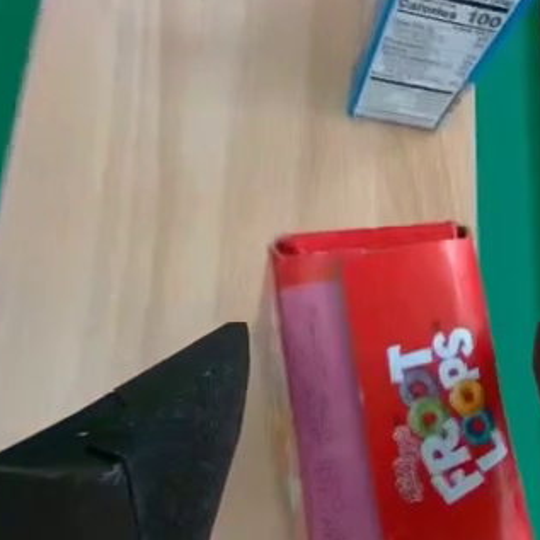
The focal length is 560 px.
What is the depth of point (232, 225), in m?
0.230
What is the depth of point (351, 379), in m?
0.103
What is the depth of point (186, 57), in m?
0.244
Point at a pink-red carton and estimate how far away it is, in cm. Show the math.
Pixel: (382, 382)
Opposite edges: (293, 416), (499, 388)
Span in the image = √((499 − 293)² + (416 − 388)²) = 208 px
True span ≈ 4.0 cm
Distance = focal length × true span / span in the image = 560 × 4.0 / 208 = 10.8 cm
